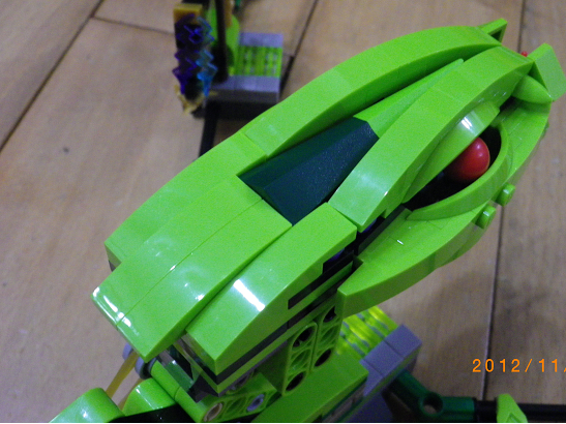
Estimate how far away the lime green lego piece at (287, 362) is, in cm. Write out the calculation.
Endpoints: (317, 325), (267, 378)
True size ≈ 1.6 cm
Apparent size = √((317 − 267)² + (378 − 325)²) = 73 px
Focal length ≈ 780 px
Depth = focal length × true size / apparent size = 780 × 1.6 / 73 = 17.1 cm
